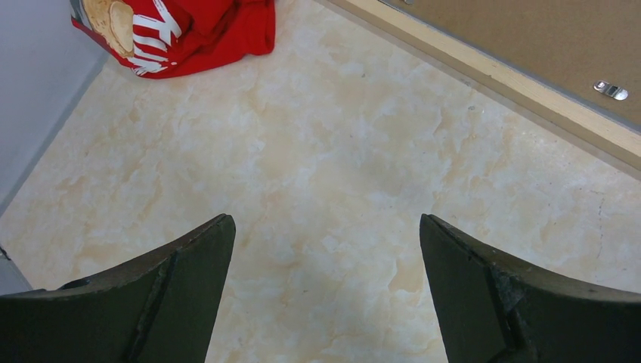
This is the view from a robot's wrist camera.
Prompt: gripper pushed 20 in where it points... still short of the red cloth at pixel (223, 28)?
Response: no

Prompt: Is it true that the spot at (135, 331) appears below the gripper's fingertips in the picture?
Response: yes

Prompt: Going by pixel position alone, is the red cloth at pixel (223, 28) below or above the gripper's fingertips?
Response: above

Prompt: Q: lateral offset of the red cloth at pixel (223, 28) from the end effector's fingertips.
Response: left: 4.4 in

